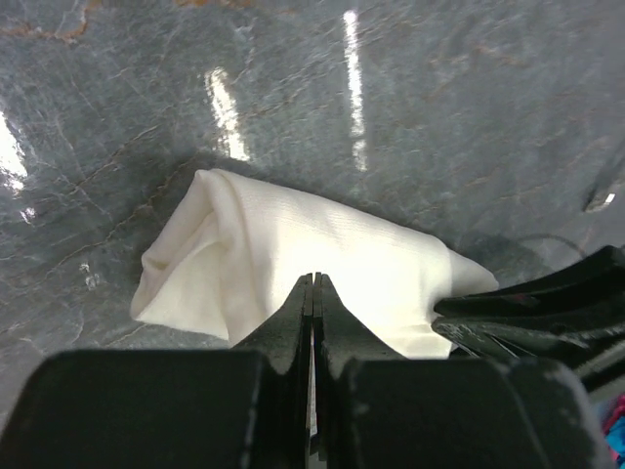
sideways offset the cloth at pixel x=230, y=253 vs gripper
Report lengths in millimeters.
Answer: Should be 38 mm left.
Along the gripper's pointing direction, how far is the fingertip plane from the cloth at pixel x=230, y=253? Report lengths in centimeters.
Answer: About 2.3 cm.
